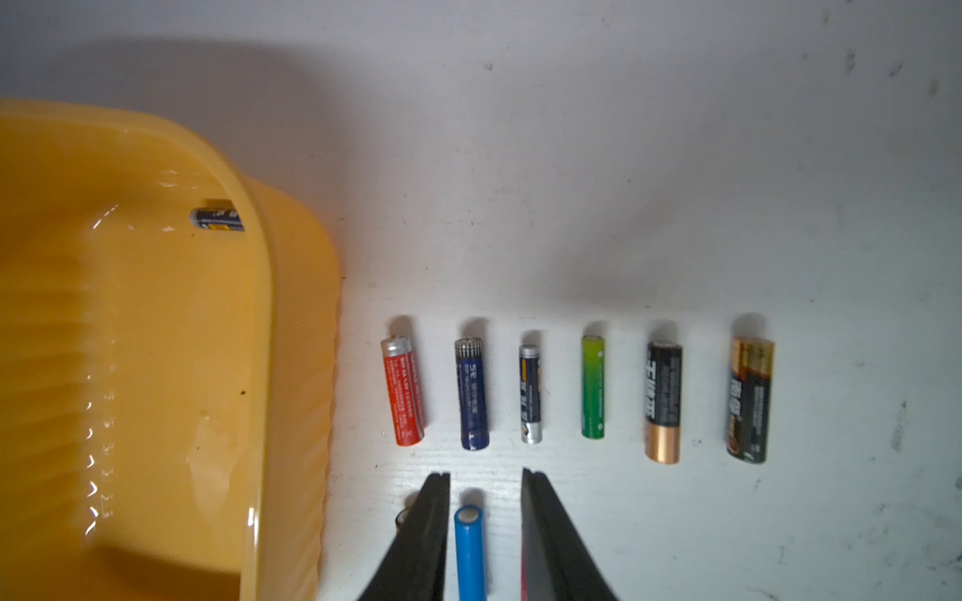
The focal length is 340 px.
[request] How far above or below the gripper's pointing line is the green battery seen at 592,343 in the wrist camera image? Answer in mm. Digits only. Count down as positive.
[reply] -5
[request] sideways offset the red battery seen at 396,347 vs gripper
Answer in mm. Digits only. Count left as positive.
[reply] 39
[request] Does the dark battery seen at 753,351 lie left or right of the jaws?
[reply] right
[request] Work out how far left or right the green battery seen at 592,343 is from the claw. Answer in mm. Digits only. Use signs: + is left.
[reply] -49
[request] With respect to the gripper, is the black-and-silver battery seen at 529,353 located on the left or on the right?
[reply] right
[request] how far till the fingertips are even with the red battery seen at 396,347
Answer in mm. Digits only.
[reply] 65
